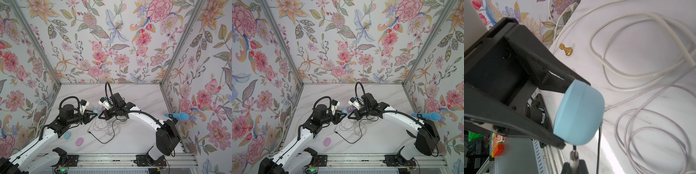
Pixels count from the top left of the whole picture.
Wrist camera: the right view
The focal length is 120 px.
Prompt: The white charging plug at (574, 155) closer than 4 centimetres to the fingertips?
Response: yes

